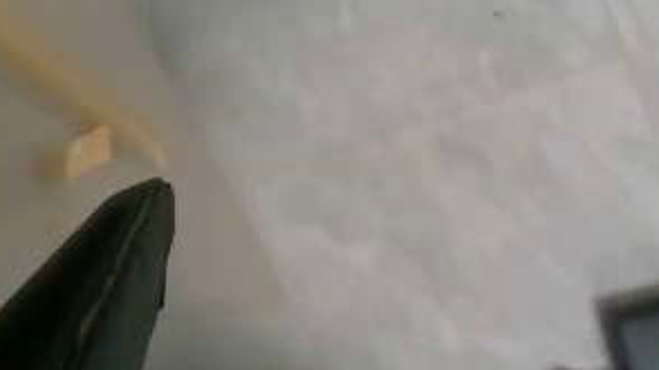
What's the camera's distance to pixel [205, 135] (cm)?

About 83.0 centimetres

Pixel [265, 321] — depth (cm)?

About 79.5 centimetres

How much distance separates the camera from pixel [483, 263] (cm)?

About 79.1 centimetres

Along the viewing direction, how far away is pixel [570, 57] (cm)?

About 81.8 centimetres

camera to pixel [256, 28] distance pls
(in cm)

About 84.1 centimetres

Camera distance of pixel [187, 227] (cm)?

About 81.4 centimetres

